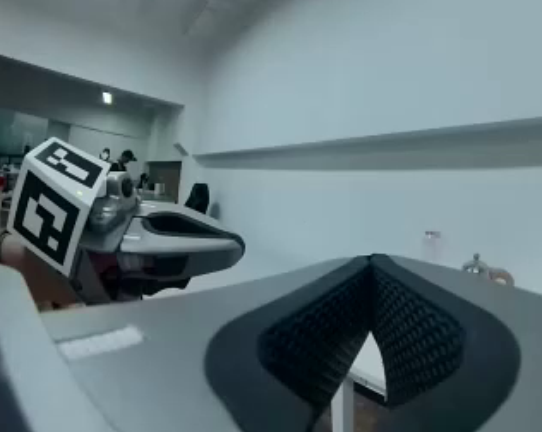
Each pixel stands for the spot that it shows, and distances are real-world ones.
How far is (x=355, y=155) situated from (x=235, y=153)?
1557 millimetres

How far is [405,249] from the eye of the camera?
113.0 cm

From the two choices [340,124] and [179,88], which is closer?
[340,124]

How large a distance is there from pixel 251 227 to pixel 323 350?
2344mm

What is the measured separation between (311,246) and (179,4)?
3.36 meters

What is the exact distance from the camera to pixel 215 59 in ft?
11.02

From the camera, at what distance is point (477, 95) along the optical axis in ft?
2.13

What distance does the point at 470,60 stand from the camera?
0.65 m

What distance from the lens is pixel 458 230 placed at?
89.8cm

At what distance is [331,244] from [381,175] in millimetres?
533

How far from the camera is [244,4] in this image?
2505mm

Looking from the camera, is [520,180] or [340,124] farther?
[340,124]

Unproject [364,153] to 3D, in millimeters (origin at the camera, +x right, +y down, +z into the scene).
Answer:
(495, -328, 1322)

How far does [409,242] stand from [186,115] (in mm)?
3562

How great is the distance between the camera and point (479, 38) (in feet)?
1.95

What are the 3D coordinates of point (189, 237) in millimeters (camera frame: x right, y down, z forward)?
(-71, 20, 246)

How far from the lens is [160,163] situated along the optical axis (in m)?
4.90

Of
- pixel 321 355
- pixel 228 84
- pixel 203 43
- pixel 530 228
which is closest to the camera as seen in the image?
pixel 321 355

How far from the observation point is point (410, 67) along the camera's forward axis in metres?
0.88

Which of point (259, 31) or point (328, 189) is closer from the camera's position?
point (328, 189)

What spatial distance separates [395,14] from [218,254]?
54.12 inches

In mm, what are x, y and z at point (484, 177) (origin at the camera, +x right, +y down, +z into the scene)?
(818, -103, 780)

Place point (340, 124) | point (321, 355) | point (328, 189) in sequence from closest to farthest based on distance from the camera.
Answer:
point (321, 355) < point (340, 124) < point (328, 189)
